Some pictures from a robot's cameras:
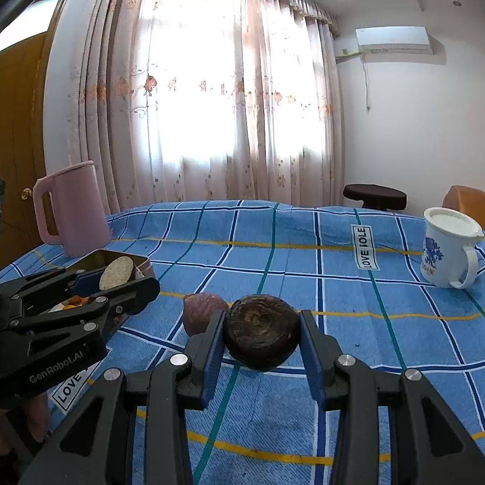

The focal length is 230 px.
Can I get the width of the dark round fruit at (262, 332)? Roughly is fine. 4 centimeters.
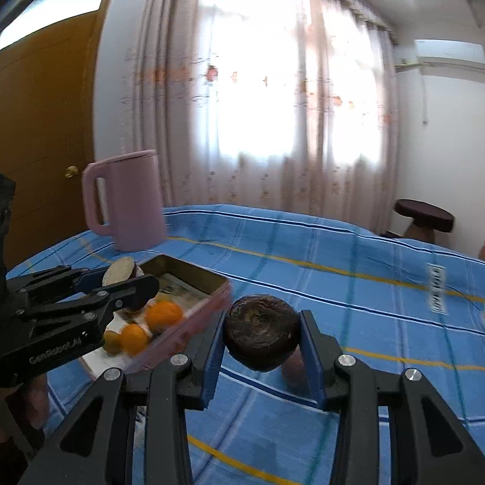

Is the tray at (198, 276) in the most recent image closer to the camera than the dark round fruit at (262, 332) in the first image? No.
